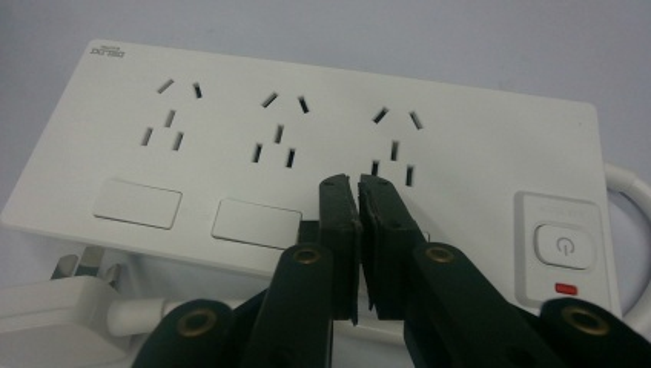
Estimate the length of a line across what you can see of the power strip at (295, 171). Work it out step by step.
Real size ≈ 21.0 cm
Edges: (41, 138), (606, 212)
Apparent size = √((606 − 41)² + (212 − 138)²) = 570 px
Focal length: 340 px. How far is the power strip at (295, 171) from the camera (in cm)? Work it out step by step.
Depth = focal length × real size / apparent size = 340 × 21.0 / 570 = 12.5 cm
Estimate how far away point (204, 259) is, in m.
0.112
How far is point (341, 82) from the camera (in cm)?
13.5
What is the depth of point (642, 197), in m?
0.132
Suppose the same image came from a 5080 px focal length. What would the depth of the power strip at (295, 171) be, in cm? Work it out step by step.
Depth = focal length × real size / apparent size = 5080 × 21.0 / 570 = 187.2 cm
